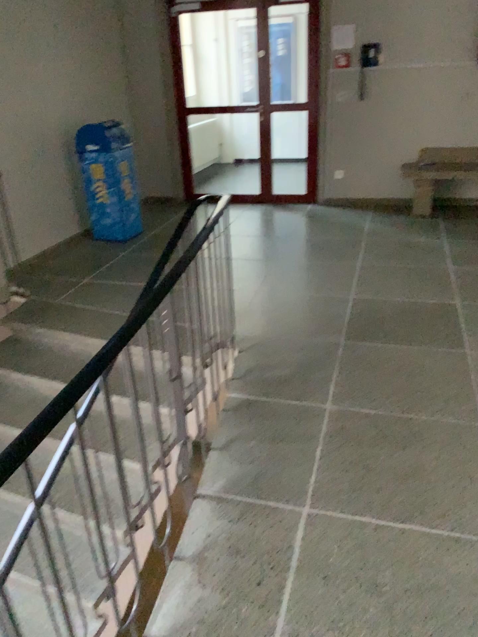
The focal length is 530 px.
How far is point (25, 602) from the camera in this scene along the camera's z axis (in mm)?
2633

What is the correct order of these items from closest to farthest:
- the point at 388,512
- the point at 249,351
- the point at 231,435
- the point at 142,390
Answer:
1. the point at 388,512
2. the point at 231,435
3. the point at 142,390
4. the point at 249,351

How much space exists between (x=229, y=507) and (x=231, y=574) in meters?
0.30

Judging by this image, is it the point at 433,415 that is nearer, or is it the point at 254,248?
the point at 433,415

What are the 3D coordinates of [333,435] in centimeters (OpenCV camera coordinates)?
(43, 56, 238)

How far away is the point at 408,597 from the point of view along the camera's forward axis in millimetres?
1642

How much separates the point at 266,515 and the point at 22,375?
7.18 feet

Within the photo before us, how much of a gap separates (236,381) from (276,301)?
1012 mm

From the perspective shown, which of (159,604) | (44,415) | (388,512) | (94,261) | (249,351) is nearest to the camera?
(44,415)

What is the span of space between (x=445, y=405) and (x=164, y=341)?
4.68 ft

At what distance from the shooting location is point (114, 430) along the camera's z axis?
290 centimetres

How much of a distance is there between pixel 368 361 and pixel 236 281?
58.4 inches

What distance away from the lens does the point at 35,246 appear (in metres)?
4.73

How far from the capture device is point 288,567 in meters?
1.76

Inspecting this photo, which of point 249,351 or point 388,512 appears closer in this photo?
point 388,512

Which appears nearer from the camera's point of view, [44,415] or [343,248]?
[44,415]

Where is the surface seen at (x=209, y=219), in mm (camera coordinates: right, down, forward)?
(-155, -499, 2850)

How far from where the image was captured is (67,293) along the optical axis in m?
4.07

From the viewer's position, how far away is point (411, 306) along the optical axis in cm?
352

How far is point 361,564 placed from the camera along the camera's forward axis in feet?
5.76

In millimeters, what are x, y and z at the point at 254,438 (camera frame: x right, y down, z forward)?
(73, 574, 2400)

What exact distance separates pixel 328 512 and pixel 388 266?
105 inches

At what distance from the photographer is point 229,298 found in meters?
3.34
